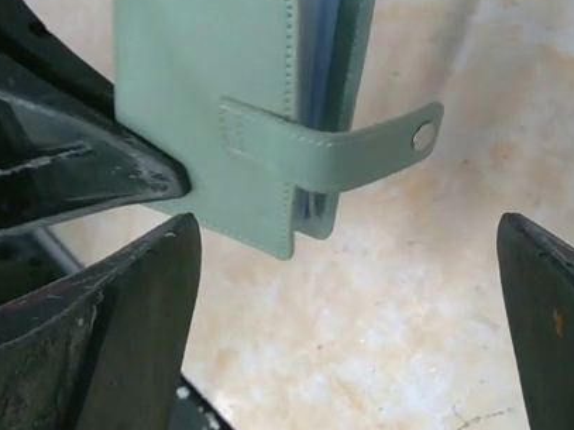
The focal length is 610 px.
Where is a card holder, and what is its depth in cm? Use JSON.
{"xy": [234, 55], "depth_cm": 17.5}
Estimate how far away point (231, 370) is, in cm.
36.5
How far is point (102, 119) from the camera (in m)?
0.206
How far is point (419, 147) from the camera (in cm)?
18.9
